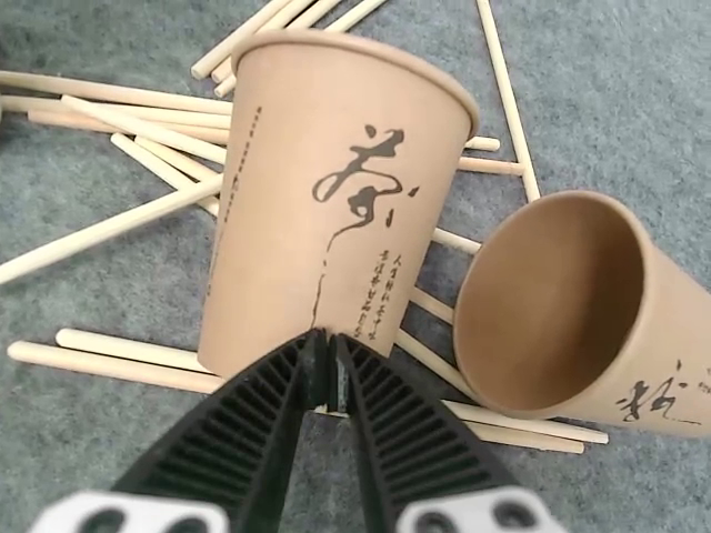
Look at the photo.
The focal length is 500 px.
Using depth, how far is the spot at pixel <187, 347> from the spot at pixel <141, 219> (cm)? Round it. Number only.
4
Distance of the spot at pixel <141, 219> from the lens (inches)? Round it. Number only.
6
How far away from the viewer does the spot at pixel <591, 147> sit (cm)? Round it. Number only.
25
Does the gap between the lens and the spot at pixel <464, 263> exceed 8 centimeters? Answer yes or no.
Yes.
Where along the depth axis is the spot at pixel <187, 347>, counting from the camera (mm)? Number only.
160
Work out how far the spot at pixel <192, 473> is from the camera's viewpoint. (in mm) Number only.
82
